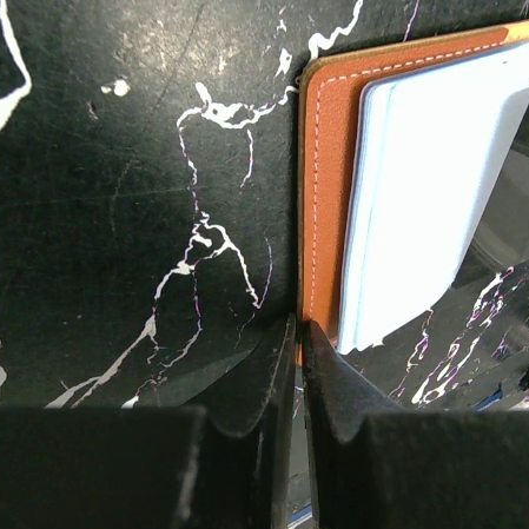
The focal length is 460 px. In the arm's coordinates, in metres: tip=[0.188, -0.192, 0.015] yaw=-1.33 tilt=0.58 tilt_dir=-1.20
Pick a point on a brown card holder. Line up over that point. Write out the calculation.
Brown card holder: pixel (332, 81)
Going straight down, the gripper lands at: (293, 321)
Error right in the picture ~ 0.009 m
Error up in the picture ~ 0.079 m
Picture right, in the arm's axes = (cos(yaw), sin(yaw)) = (cos(-1.33), sin(-1.33)) = (0.238, -0.971)
Picture up, in the arm's axes = (-sin(yaw), cos(yaw)) = (0.971, 0.238)
Move = error right * picture right + error up * picture up = 0.009 * (0.238, -0.971) + 0.079 * (0.971, 0.238) = (0.079, 0.010) m
New position = tip + move = (0.188, -0.192) + (0.079, 0.010) = (0.267, -0.182) m
Distance to move = sqrt(0.079**2 + 0.010**2) = 0.080 m
Lined up already (within 0.02 m)? 0.080 >= 0.02, so no
